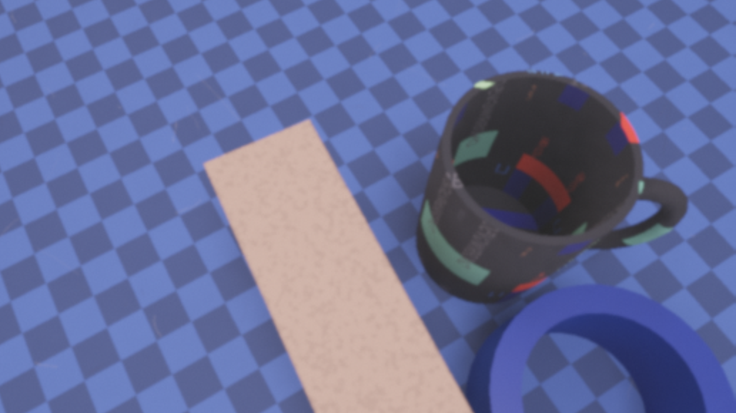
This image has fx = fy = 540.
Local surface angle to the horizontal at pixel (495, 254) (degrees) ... 89
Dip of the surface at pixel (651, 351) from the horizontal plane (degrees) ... 90
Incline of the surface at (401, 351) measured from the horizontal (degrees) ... 0
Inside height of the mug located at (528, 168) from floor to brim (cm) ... 9.6
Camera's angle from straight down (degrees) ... 24
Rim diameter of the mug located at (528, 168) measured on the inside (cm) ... 7.1
